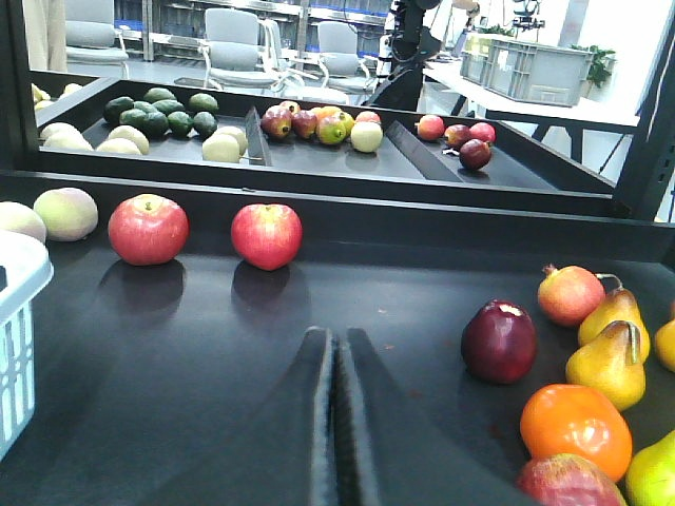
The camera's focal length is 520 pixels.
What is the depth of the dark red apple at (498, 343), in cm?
54.6
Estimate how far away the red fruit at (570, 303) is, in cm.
66.7
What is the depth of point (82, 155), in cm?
86.0
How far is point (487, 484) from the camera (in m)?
0.063
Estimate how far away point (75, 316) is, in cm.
58.3
